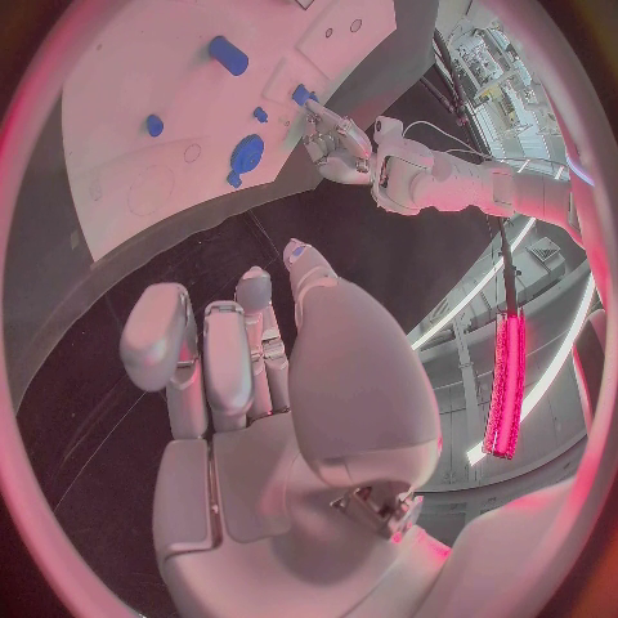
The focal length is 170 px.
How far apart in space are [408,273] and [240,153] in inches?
41.13

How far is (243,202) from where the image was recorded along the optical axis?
377 millimetres

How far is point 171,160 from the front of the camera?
5.59 inches

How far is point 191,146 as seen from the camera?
0.150 metres

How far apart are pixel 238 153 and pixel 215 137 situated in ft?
0.170

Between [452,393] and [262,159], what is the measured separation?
289.3 cm

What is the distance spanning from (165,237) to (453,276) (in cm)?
142.2

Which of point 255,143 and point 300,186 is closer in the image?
point 255,143

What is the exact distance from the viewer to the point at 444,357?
2.108m

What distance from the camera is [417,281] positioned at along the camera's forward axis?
96.2cm

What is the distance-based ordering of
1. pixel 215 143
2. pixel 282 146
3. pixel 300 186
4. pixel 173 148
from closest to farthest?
1. pixel 173 148
2. pixel 215 143
3. pixel 282 146
4. pixel 300 186

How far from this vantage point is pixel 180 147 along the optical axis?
0.456 feet

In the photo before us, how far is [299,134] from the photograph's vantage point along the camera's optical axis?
0.993ft

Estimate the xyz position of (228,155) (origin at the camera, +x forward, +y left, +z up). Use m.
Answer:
(0.215, 0.115, 0.189)

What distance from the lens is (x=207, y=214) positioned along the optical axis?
0.294 metres

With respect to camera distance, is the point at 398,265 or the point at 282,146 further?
the point at 398,265

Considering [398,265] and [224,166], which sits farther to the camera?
[398,265]

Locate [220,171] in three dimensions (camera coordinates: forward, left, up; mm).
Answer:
(231, 133, 177)

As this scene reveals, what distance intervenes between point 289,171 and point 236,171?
0.772ft

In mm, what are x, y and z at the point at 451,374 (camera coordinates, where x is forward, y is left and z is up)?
(1891, -2124, -755)

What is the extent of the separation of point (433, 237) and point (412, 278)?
246mm

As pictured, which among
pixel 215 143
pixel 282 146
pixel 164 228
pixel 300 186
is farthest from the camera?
pixel 300 186

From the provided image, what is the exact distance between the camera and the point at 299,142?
0.330 meters
